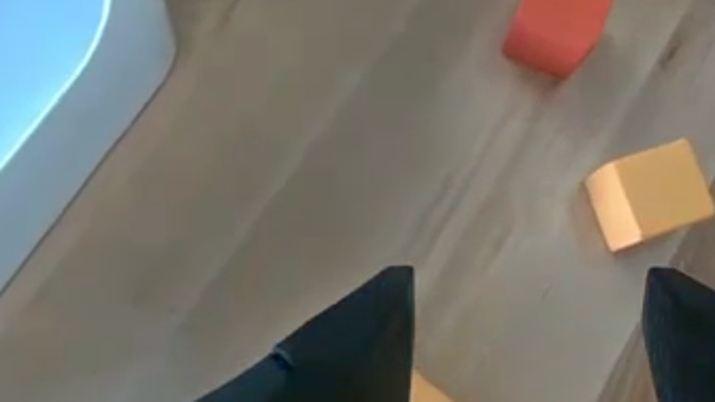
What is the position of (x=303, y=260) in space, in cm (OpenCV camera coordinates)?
(-1.8, 2.1, 24.8)

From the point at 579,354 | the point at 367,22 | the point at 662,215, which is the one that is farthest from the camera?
the point at 367,22

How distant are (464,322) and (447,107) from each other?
0.264ft

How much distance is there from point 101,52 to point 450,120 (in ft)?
0.39

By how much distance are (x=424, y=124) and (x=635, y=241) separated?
0.09 meters

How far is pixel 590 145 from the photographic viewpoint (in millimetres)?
257

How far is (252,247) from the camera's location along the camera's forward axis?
24.9cm

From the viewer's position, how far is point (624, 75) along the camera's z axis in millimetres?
263

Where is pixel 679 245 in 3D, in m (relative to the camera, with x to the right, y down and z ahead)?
(0.124, 0.017, 0.249)

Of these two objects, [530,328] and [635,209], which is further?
[530,328]

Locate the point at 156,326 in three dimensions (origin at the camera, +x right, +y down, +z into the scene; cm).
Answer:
(-6.5, 4.1, 24.4)

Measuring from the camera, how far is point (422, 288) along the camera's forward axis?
0.25 m

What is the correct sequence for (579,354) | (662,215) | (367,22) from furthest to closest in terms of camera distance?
(367,22) → (579,354) → (662,215)

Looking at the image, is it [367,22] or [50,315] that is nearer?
[50,315]

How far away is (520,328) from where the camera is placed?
243 millimetres

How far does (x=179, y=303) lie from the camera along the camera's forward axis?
245 mm

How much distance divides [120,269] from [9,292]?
0.03 m

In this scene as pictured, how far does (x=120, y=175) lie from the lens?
25.4 centimetres

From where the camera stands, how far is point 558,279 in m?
0.25

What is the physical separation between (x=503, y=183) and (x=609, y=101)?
5.6 centimetres

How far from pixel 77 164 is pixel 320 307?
90mm

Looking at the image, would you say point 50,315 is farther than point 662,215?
Yes

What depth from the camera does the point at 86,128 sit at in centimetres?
22.4
